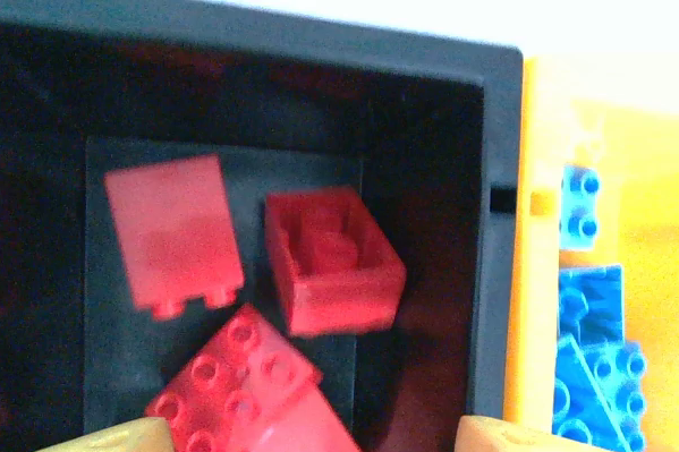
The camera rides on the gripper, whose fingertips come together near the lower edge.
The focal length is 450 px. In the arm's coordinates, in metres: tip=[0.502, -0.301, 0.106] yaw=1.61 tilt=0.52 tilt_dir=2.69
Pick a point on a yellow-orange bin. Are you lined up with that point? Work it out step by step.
Yellow-orange bin: at (651, 226)
Spot straight below the gripper: (275, 388)
Offset right in the picture ≈ 0.159 m
Offset up in the picture ≈ 0.053 m
Picture right, in the arm's axes = (cos(yaw), sin(yaw)) = (cos(1.61), sin(1.61)) = (-0.039, 0.999)
Picture up, in the arm's axes = (-sin(yaw), cos(yaw)) = (-0.999, -0.039)
Move = offset right × picture right + offset up × picture up = 0.159 × (-0.039, 0.999) + 0.053 × (-0.999, -0.039) = (-0.059, 0.157) m
Target = tip + move = (0.502, -0.301) + (-0.059, 0.157) = (0.443, -0.144) m
Distance to move = √((-0.059)² + 0.157²) = 0.168 m
Lined up (within 0.02 m)? 0.168 ≥ 0.02, so no
